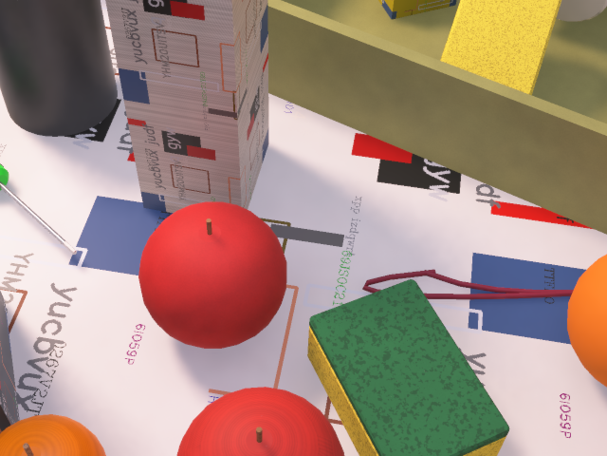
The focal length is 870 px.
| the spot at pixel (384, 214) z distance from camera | 0.549m |
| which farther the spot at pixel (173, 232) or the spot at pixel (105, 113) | the spot at pixel (105, 113) |
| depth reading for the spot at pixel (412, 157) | 0.580m |
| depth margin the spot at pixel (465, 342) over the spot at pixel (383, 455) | 0.084m |
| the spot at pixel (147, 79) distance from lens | 0.458m |
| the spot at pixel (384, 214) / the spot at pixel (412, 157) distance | 0.053m |
